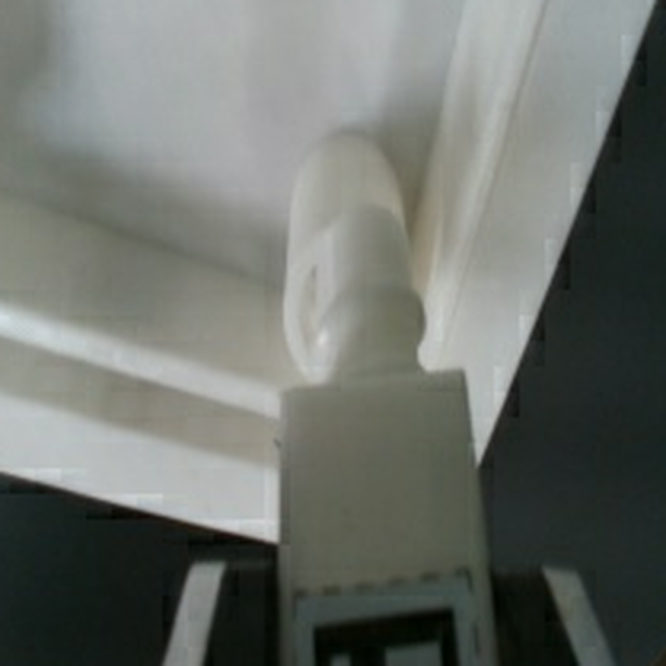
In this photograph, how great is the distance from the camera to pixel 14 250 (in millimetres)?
142

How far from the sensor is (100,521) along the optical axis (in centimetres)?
20.9

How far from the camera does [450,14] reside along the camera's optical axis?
12.6 centimetres

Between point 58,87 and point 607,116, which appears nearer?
point 607,116

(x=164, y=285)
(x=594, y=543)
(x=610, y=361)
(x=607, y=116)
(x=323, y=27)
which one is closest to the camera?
(x=607, y=116)

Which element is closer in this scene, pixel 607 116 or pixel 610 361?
pixel 607 116

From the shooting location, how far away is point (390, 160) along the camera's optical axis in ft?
0.467

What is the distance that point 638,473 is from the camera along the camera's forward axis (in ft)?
0.638

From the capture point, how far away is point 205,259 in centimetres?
15.7

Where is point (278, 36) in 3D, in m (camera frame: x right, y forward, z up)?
(-0.014, 0.130, 0.043)

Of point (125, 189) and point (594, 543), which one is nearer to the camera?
point (125, 189)

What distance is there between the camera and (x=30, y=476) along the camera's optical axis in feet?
0.530

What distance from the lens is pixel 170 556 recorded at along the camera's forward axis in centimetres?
21.9

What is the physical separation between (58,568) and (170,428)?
10.8 centimetres

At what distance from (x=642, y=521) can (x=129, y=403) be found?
0.198m

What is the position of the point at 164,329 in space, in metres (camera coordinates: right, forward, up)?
(-0.047, 0.143, 0.000)

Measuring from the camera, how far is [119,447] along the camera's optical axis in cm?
15.5

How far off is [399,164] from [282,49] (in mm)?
37

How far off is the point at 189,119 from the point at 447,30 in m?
0.070

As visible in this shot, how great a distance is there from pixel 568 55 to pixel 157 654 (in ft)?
0.767

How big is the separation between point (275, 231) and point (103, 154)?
0.049 meters

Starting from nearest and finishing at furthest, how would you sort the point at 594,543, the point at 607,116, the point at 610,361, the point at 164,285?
the point at 607,116 < the point at 164,285 < the point at 610,361 < the point at 594,543

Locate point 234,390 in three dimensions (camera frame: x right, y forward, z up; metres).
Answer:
(-0.028, 0.144, -0.009)
